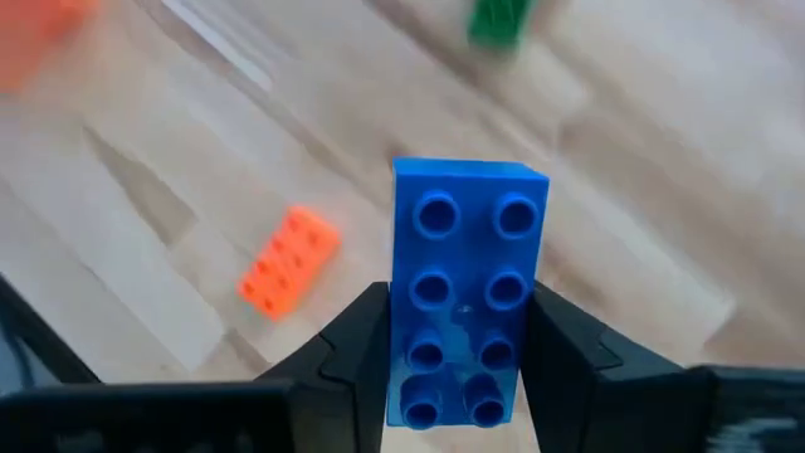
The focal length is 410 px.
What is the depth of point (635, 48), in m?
0.243
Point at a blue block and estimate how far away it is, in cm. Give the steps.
Position in the image: (468, 201)
Opposite edges: (391, 292), (528, 297)
Apparent size = sqrt((528 - 391)^2 + (297 - 292)^2) = 137 px
True size ≈ 3.1 cm
Depth = focal length * true size / apparent size = 410 * 3.1 / 137 = 9.3 cm
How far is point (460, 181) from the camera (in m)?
0.084
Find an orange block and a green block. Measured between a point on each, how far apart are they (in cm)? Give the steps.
Orange block: pixel (303, 244), depth ≈ 24.7 cm
Green block: pixel (498, 20), depth ≈ 23.7 cm
Offset in the image plane ≈ 17.5 cm
Depth offset = 24.7 - 23.7 = 1.0 cm
Straight-line distance = sqrt(offset in the image plane^2 + depth offset^2) = sqrt(17.5^2 + 1.0^2) = 17.5 cm
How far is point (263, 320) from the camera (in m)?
0.267
